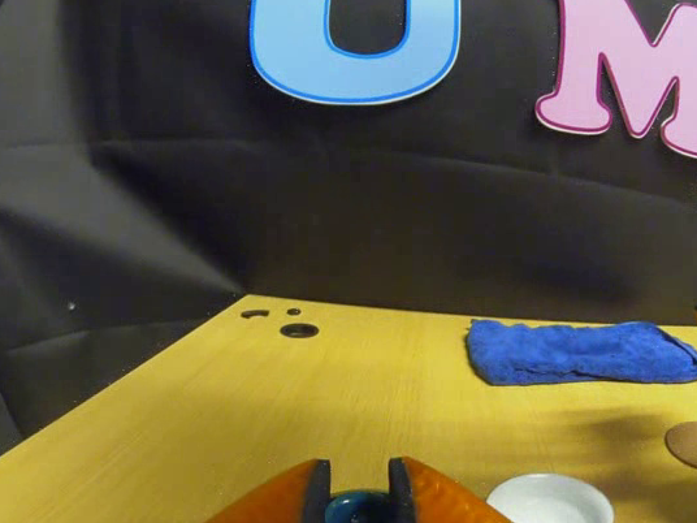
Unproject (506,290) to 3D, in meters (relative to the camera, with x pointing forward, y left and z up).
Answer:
(0.615, -0.247, -0.050)

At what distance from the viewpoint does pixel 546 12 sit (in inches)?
16.79

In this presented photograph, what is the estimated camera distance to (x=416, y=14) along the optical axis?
46.3 cm

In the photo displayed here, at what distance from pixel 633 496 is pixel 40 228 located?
2.798 ft

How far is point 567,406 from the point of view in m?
0.378

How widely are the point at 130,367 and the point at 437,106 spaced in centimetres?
70.6

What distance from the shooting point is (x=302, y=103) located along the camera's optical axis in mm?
543

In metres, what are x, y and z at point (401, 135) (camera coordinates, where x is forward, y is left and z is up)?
(0.543, -0.072, 0.195)

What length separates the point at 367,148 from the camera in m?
0.559

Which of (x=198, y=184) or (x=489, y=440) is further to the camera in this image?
(x=198, y=184)

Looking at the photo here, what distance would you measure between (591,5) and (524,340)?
54.4 cm

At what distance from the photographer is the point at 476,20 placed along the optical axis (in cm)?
45.4

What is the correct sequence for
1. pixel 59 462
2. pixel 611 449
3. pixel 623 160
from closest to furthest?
pixel 59 462 < pixel 611 449 < pixel 623 160

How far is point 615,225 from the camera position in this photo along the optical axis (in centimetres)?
53.4

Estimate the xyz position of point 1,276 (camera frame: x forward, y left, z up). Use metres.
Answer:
(0.506, 0.566, -0.020)

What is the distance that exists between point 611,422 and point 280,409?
343 mm

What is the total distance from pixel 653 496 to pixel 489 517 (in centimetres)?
27.2

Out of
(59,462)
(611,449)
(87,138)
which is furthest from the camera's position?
(87,138)

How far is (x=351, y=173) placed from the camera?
579 mm

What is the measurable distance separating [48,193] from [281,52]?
452 mm

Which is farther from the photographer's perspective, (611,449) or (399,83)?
(399,83)

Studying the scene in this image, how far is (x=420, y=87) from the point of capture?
50.5 cm

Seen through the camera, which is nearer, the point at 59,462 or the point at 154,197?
the point at 59,462
